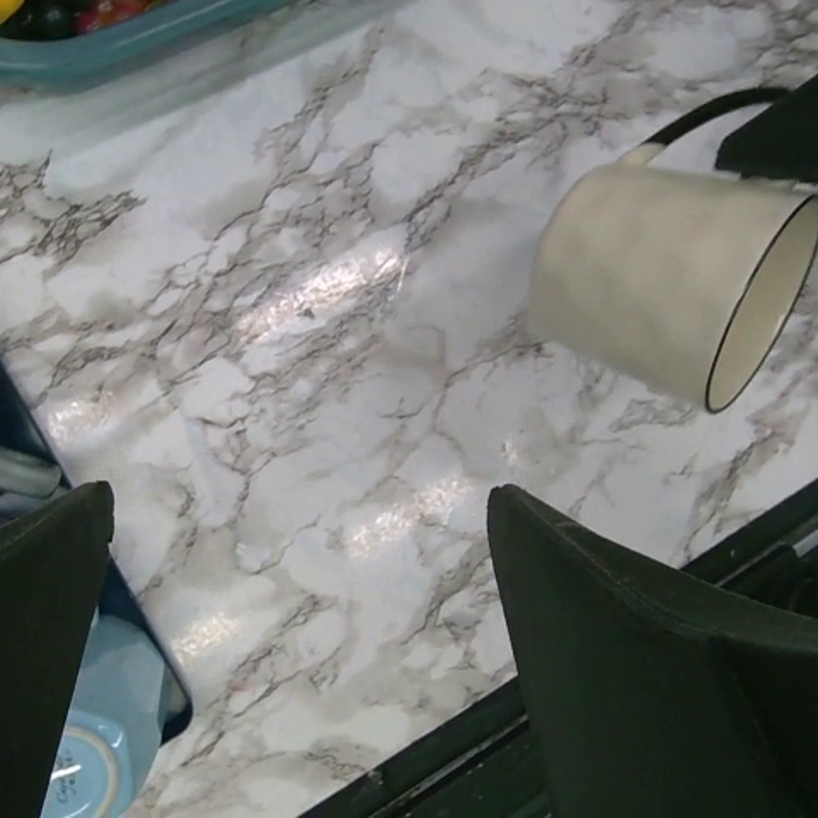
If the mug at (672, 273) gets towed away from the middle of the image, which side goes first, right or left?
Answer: right
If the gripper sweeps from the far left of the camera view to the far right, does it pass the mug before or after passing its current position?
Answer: after
